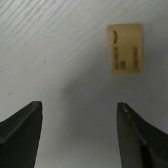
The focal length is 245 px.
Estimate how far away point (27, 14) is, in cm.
17.1
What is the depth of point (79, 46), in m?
0.176
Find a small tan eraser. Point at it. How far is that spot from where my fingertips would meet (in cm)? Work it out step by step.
Where the fingertips would meet: at (78, 107), depth ~ 14.9 cm
Small tan eraser: at (124, 48), depth ~ 16.2 cm
Ahead = object depth - fingertip depth = 16.2 - 14.9 = 1.3 cm
Right of the fingertips ~ 3.0 cm
Down from the fingertips ~ -3.8 cm
Distance = sqrt(ahead**2 + right**2 + down**2) = sqrt(1.3**2 + 3.0**2 + (-3.8)**2) = 5.0 cm
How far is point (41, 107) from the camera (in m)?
0.149
